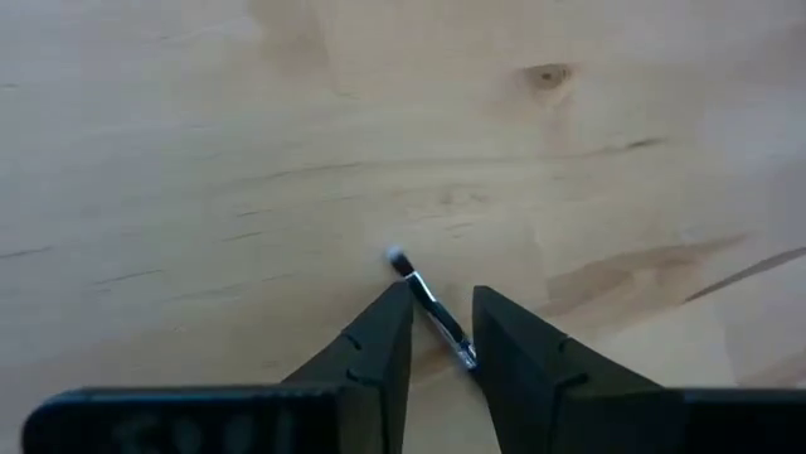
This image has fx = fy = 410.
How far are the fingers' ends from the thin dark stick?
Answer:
4 mm
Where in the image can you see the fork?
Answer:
no fork in this image
